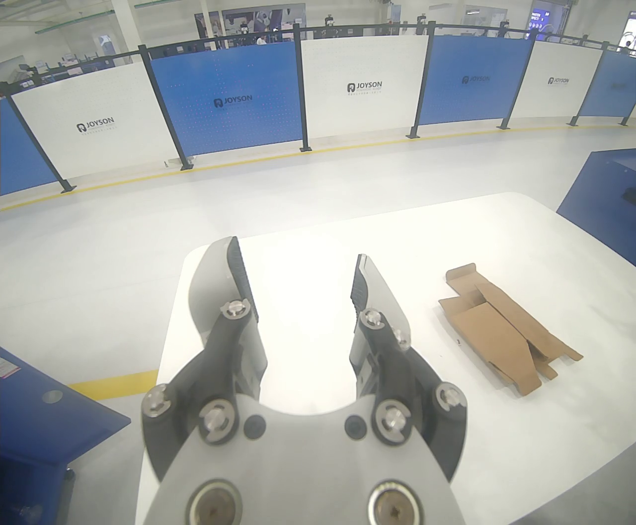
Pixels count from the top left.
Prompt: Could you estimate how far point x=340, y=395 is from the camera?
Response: around 33.4cm

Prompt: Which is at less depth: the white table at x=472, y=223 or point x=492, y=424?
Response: point x=492, y=424

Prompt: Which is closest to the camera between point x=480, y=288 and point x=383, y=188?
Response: point x=480, y=288

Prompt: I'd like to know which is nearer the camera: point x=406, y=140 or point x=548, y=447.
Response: point x=548, y=447

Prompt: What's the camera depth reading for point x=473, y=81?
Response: around 271.9cm

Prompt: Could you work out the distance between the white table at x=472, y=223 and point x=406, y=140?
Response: around 301.1cm

